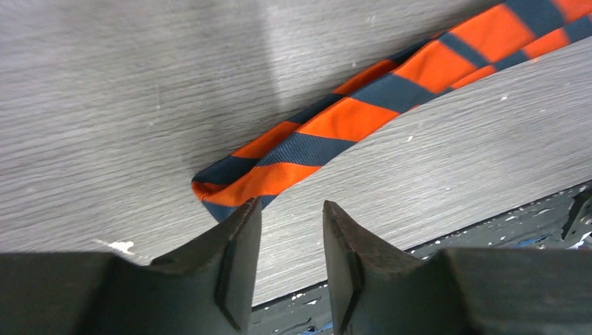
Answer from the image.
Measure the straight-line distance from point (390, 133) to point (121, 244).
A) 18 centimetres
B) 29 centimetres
A)
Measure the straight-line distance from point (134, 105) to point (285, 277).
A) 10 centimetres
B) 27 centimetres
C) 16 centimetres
C)
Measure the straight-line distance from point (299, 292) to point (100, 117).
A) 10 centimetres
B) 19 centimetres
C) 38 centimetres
B)
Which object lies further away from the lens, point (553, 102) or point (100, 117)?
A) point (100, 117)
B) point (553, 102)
B)
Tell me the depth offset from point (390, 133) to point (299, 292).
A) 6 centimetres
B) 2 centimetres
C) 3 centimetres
A)
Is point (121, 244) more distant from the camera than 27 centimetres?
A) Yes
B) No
B)
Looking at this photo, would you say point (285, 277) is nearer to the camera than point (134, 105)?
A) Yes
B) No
B)
